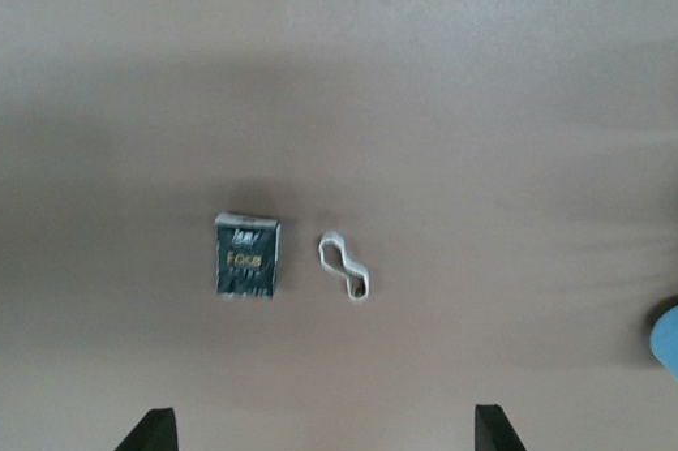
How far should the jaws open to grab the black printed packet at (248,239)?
Looks like 5.3 centimeters.
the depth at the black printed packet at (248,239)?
Somewhere near 43.4 centimeters.
